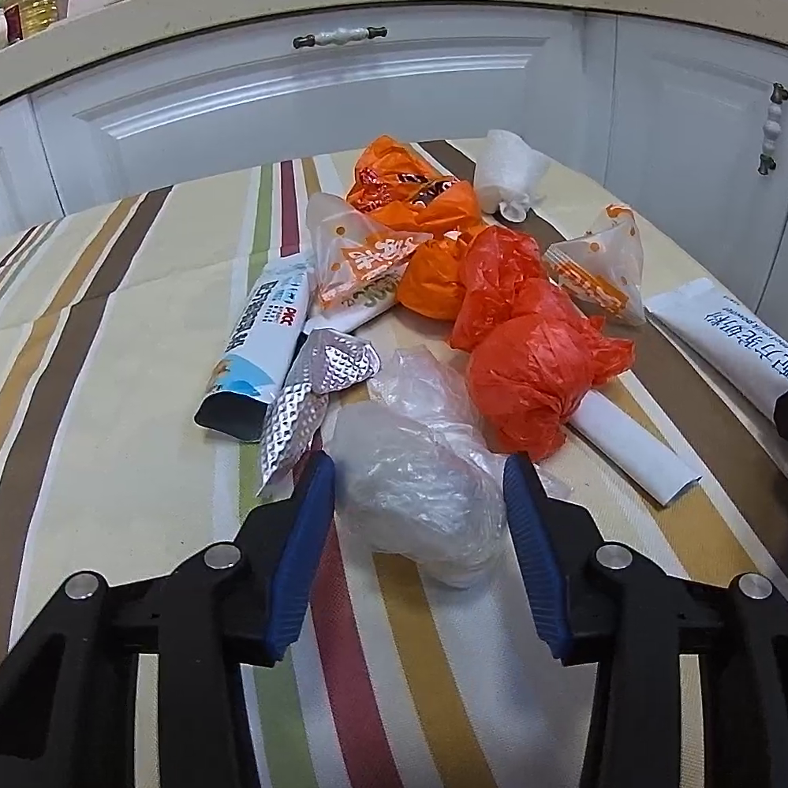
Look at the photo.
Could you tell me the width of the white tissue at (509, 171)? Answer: ~42mm
